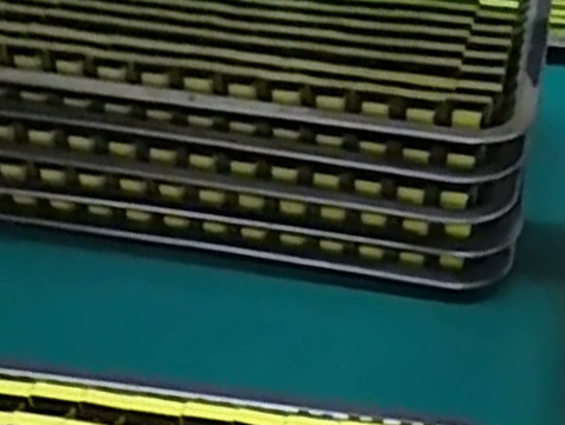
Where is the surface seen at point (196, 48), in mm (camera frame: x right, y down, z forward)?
(-47, -90, 570)

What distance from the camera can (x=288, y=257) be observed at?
59.8 centimetres

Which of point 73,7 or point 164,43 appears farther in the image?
point 73,7

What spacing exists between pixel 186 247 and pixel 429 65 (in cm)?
18.3

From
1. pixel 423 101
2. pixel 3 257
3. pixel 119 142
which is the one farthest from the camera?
pixel 3 257

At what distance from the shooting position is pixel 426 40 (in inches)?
22.73

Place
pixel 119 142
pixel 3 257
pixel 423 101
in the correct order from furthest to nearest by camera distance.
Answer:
pixel 3 257 > pixel 119 142 > pixel 423 101

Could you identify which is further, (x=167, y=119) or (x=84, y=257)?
(x=84, y=257)

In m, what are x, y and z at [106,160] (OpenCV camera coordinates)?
(-0.101, -0.029, 0.594)

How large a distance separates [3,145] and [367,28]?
223 mm

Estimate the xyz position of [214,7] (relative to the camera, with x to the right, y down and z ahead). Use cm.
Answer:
(-4.0, -12.4, 62.3)

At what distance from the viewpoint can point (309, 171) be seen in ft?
1.835

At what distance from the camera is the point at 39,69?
55.9 centimetres

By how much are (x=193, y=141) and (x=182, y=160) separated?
18 mm

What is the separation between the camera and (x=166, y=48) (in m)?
0.560

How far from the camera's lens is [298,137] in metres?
0.548

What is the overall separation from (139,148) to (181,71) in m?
0.058

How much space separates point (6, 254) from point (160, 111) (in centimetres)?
15.4

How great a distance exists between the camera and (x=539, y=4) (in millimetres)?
635

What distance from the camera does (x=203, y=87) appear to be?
1.762 ft

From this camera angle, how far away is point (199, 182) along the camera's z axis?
23.01 inches

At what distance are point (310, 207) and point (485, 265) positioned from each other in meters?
0.110

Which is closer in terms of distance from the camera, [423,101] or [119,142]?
[423,101]
